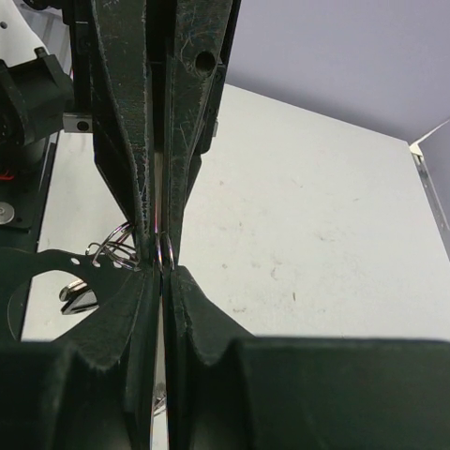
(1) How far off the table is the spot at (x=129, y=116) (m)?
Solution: 0.332
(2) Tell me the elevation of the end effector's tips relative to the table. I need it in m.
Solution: 0.309
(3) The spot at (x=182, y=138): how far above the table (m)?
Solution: 0.333
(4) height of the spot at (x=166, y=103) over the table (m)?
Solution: 0.337
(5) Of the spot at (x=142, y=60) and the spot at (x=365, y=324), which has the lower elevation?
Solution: spot at (x=365, y=324)
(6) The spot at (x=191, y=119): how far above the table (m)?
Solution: 0.337
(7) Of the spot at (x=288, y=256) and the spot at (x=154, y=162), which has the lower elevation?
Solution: spot at (x=288, y=256)
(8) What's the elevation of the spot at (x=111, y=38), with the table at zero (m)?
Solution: 0.345
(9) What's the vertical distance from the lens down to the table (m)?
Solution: 0.440
